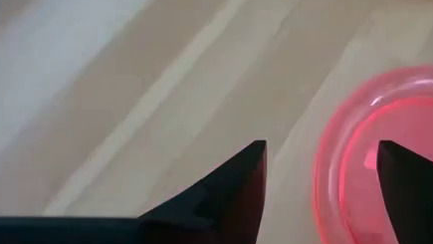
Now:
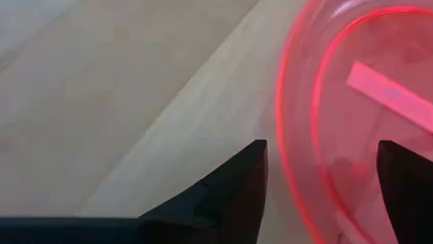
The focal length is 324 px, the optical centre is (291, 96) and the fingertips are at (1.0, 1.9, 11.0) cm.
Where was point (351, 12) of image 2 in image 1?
[372, 107]
